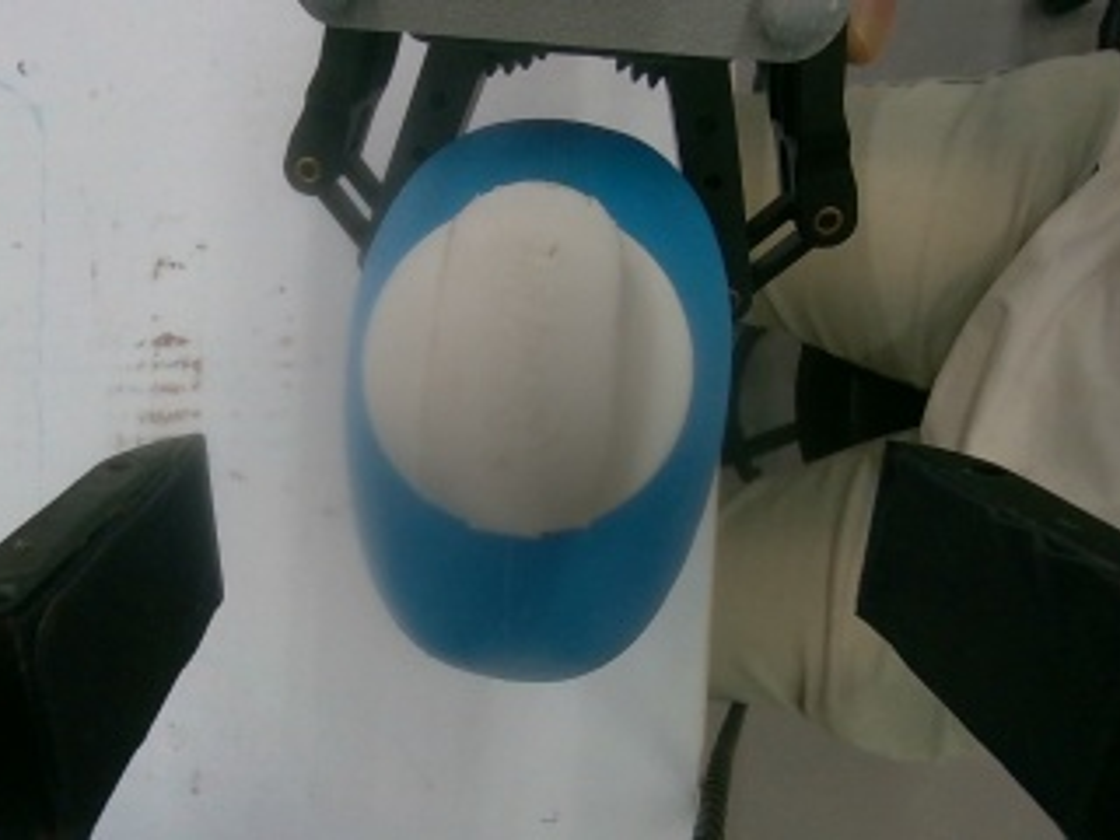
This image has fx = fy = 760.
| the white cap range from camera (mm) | 77 |
